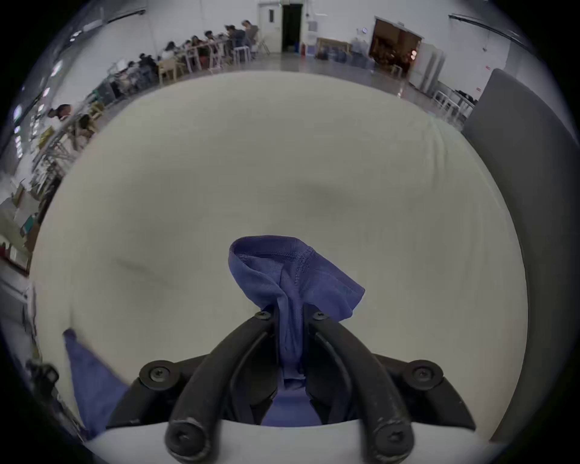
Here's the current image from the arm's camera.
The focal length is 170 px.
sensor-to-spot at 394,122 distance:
383 mm
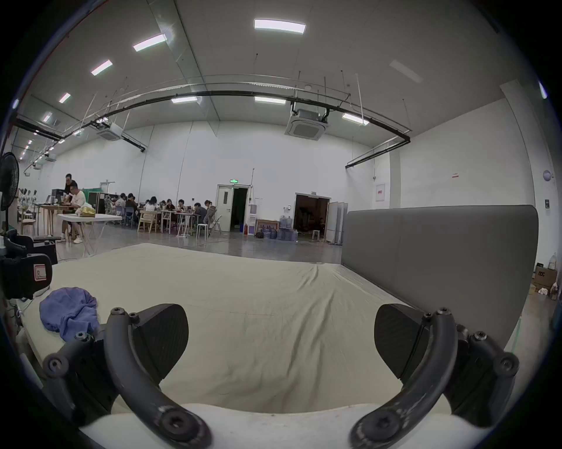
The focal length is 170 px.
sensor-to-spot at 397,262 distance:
773 mm
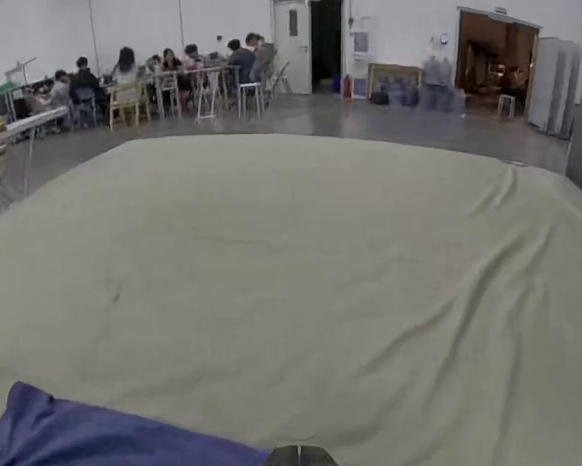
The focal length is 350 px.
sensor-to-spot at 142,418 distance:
300 mm
